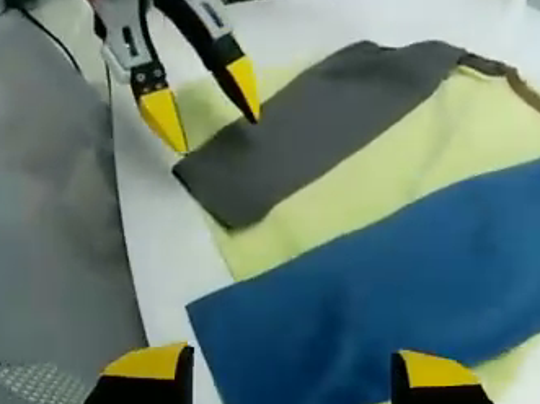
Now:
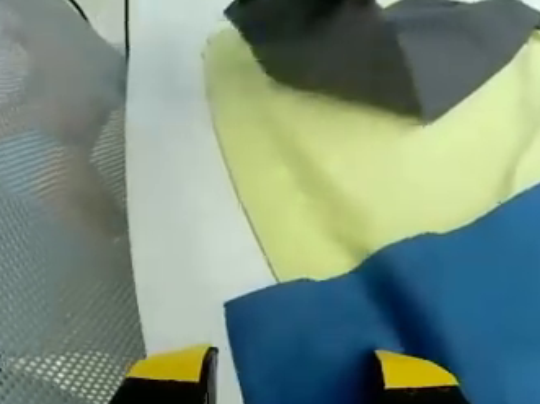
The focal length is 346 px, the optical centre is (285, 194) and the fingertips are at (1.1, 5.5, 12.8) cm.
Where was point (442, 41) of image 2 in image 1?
[370, 84]
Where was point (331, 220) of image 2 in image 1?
[275, 230]
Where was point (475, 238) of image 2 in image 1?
[382, 235]
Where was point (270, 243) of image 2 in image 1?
[228, 250]
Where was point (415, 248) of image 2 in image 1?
[336, 244]
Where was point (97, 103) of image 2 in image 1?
[87, 139]
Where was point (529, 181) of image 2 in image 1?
[432, 188]
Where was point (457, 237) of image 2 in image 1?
[367, 234]
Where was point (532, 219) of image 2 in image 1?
[433, 217]
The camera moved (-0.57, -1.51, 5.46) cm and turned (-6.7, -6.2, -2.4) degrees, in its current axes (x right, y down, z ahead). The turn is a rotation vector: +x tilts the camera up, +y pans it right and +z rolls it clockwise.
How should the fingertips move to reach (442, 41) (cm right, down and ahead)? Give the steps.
Same point in image 1: (370, 84)
Lens distortion: too large to triangulate
Estimated depth ≈ 24.4 cm
Right of the camera ≈ 13.0 cm
Down from the camera ≈ -12.6 cm
From the fingertips = (right, down, depth) - fingertips = (13.0, -12.6, 24.4) - (1.1, 5.5, 12.8) = (11.9, -18.1, 11.6) cm
Would the fingertips close on that exact spot? no
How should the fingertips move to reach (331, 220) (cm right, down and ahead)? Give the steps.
Same point in image 1: (275, 230)
Lens distortion: small
Without the rotation = (275, 230) rotated by (6.7, 6.2, 2.4) degrees = (312, 190)
Shift in y = 190 - 220 = -30 px
Pixels from centre = 190 - 194 = -4 px
Depth = (focal length · move down - pixels from centre · move ahead) / shift = (346 · (-1.51) - (-4) · 5.46) / (-30) = (-522.46 - (-21.84)) / (-30) = -500.62 / (-30) = 16.7 cm
Right of the camera = (x - centre x) · depth / focal length = (331 - 285) · 16.7 / 346 = 2.2 cm
Down from the camera = (y - centre y) · depth / focal length = (220 - 194) · 16.7 / 346 = 1.3 cm
From the fingertips = (right, down, depth) - fingertips = (2.2, 1.3, 16.7) - (1.1, 5.5, 12.8) = (1.1, -4.2, 3.9) cm
Would the fingertips close on that exact spot? no
